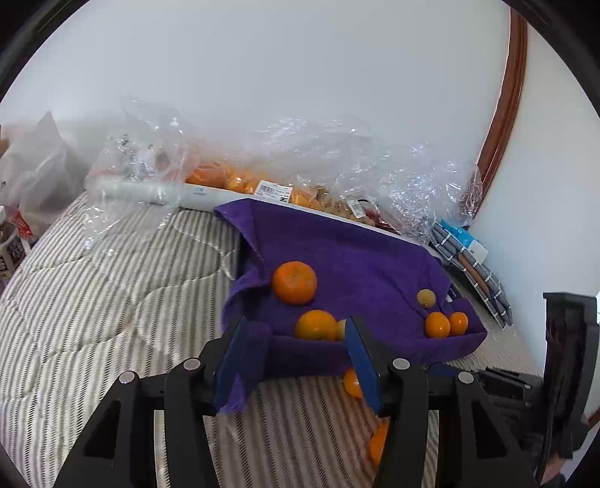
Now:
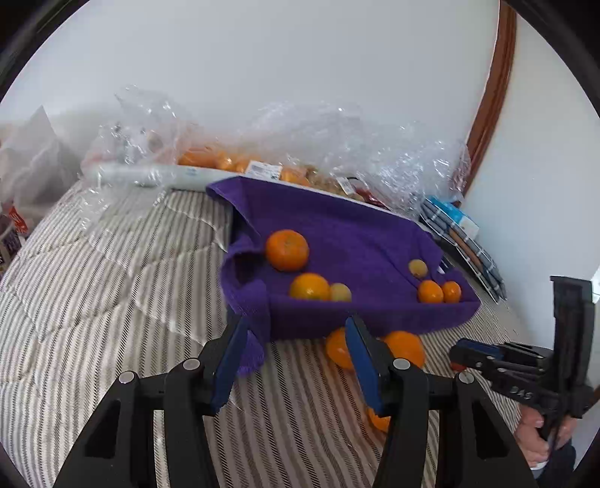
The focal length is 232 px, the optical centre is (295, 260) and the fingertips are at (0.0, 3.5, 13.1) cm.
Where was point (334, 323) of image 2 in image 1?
[341, 362]
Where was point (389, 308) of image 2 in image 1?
[396, 342]
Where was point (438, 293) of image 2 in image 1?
[445, 325]
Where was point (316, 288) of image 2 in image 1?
[323, 325]
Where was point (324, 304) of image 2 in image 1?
[331, 345]
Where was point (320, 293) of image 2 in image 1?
[327, 330]
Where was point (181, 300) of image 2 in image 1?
[185, 331]
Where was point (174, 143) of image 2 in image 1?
[181, 162]
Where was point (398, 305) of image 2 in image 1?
[405, 339]
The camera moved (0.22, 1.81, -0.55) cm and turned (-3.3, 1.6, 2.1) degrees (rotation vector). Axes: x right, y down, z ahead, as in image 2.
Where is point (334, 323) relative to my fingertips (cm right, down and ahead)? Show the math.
Match in image 1: (341, 362)
Lens distortion: too large to triangulate
Estimated depth: about 17.0 cm
Right of the camera: about 3.0 cm
Down from the camera: about 4.7 cm
From the fingertips = (right, down, depth) - fingertips = (3.0, 4.7, 17.0) - (0.0, 3.5, 13.1) = (3.0, 1.2, 3.9) cm
Between the fingers? no
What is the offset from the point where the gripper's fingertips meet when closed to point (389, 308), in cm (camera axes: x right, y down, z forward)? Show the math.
Match in image 1: (396, 342)
Lens distortion: too large to triangulate
Estimated depth: about 18.1 cm
Right of the camera: about 7.9 cm
Down from the camera: about 4.0 cm
From the fingertips = (right, down, depth) - fingertips = (7.9, 4.0, 18.1) - (0.0, 3.5, 13.1) = (7.9, 0.5, 5.0) cm
Between the fingers? no
